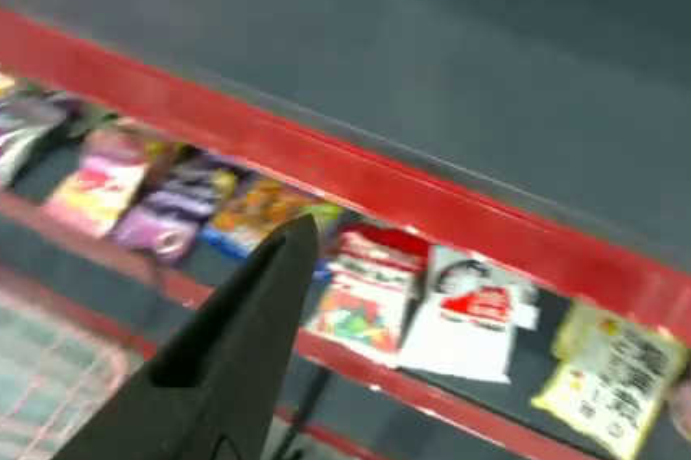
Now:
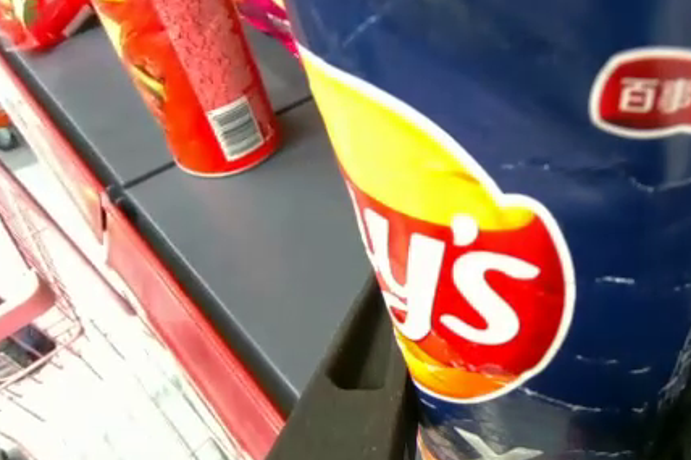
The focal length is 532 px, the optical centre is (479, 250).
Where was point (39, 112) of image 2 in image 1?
out of view
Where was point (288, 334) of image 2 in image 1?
[106, 14]
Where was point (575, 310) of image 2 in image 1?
out of view
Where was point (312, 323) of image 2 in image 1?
[121, 7]
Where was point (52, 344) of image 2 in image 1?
out of view
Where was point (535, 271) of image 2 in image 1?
out of view
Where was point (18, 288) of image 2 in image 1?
out of view
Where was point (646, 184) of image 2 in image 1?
out of view
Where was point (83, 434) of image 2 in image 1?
out of view
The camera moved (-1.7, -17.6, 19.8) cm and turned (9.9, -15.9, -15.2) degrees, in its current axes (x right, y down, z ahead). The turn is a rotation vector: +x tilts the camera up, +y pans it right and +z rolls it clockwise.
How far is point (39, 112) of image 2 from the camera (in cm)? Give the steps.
Same point in image 1: out of view, so can't triangulate
Depth by eye ~ 36.7 cm
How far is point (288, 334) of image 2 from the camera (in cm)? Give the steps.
Same point in image 1: (106, 14)
Lens distortion: small
Without the rotation = (106, 14) rotated by (-9.9, 15.9, 15.2) degrees = (357, 82)
Disparity in y = 82 - 334 = -252 px
Pixels from centre = 82 - 250 = -168 px
Depth = (focal length * move down - pixels from centre * move ahead) / disparity = (532 * (-17.6) - (-168) * 19.8) / (-252) = (-9363.2 - (-3326.4)) / (-252) = -6036.8 / (-252) = 24.0 cm
